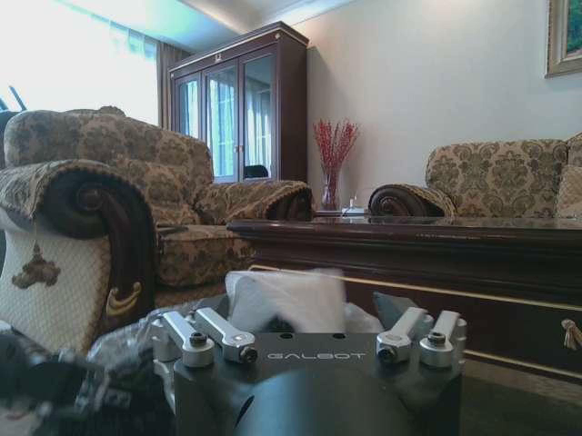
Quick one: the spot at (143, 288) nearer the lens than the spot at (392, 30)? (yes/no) yes
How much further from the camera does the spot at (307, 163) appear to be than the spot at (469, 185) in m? 1.12 m
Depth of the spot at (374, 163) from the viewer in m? 2.91 m
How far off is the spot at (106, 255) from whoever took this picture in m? 1.03 m
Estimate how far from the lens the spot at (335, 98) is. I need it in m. 3.13 m
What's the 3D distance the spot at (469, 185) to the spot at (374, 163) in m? 0.87 m
